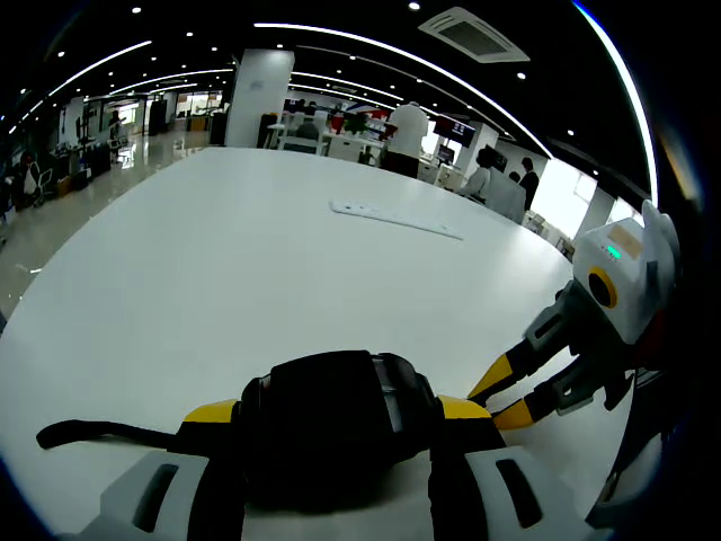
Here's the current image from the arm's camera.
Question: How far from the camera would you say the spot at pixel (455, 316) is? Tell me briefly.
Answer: Looks like 25.5 cm.

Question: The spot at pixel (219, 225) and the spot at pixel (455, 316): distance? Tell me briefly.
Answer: About 31.4 cm, straight-line.

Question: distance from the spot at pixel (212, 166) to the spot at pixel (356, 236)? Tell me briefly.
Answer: approx 44.9 cm

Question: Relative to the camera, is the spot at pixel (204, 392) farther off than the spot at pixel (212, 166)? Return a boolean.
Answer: false

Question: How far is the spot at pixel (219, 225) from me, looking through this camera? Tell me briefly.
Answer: Close to 27.4 cm.

